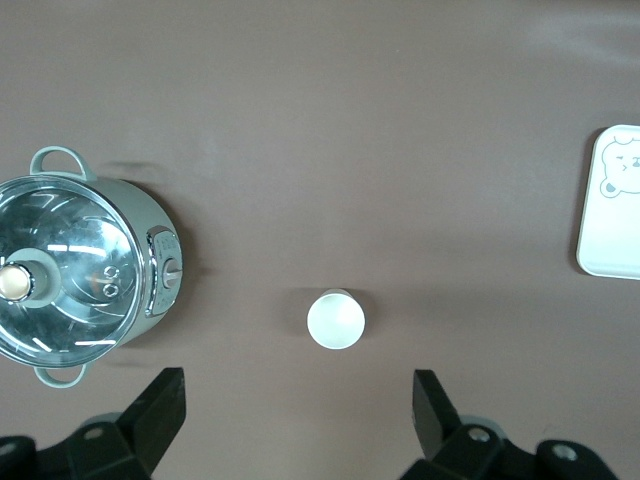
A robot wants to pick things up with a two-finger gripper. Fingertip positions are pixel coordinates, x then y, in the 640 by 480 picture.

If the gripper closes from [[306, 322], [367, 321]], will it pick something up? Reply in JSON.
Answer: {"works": true}

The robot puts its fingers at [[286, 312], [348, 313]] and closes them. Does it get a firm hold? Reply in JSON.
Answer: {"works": false, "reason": "finger_hits_object"}

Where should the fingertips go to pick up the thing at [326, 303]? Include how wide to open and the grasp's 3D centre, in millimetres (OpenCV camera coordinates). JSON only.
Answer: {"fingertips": [[304, 314], [368, 314]], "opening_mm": 90, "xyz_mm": [19, 100, 549]}

